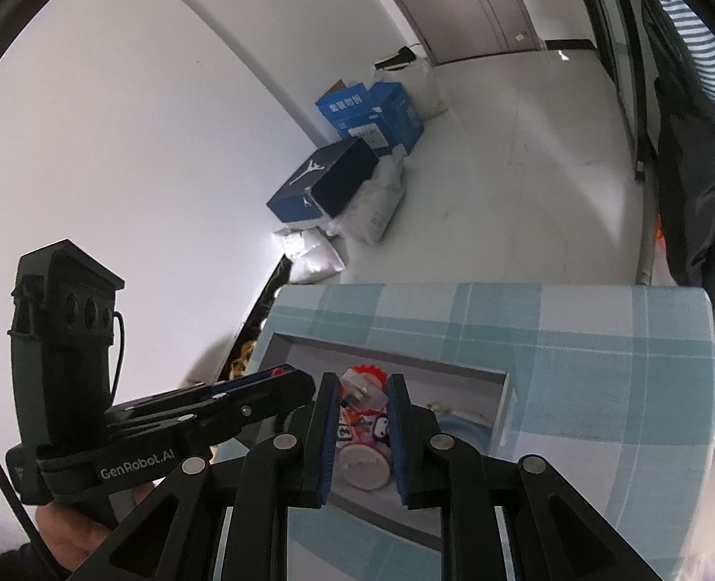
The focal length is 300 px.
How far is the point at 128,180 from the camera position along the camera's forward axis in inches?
26.26

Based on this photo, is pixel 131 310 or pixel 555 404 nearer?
pixel 555 404

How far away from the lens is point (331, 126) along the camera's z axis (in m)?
1.227

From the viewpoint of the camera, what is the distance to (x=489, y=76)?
129.9 cm

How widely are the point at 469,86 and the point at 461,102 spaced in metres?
0.214

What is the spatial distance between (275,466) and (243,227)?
1.033 metres

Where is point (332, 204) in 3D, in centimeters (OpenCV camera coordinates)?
(-7.7, -26.8, 92.2)

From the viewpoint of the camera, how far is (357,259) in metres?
0.989

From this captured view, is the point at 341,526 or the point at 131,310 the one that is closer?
the point at 341,526

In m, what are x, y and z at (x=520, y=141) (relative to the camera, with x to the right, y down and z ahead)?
(0.591, -0.553, 0.901)

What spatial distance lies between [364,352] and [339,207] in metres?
0.811

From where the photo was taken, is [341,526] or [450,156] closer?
[341,526]

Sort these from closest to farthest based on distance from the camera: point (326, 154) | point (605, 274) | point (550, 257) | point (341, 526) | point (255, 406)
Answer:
point (255, 406) → point (341, 526) → point (605, 274) → point (550, 257) → point (326, 154)

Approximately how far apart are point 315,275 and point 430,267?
1.267 feet

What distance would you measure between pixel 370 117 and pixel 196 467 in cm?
126.5

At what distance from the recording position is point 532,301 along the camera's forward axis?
19.7cm

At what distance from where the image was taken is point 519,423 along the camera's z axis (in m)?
0.161

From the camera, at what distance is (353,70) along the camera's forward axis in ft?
4.206

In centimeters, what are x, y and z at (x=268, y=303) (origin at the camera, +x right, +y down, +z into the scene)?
(-32.3, 4.5, 107.0)

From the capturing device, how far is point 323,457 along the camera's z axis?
2.88 inches

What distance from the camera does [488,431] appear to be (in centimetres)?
16.0

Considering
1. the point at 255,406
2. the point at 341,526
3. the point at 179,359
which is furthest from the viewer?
the point at 179,359

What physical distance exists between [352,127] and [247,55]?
555 mm
